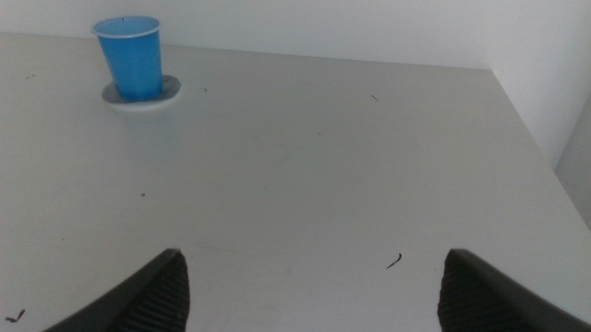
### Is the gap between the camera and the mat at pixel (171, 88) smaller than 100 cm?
Yes.

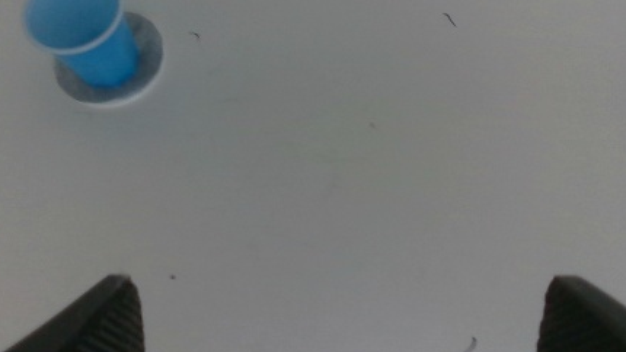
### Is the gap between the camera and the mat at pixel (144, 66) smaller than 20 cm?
No.

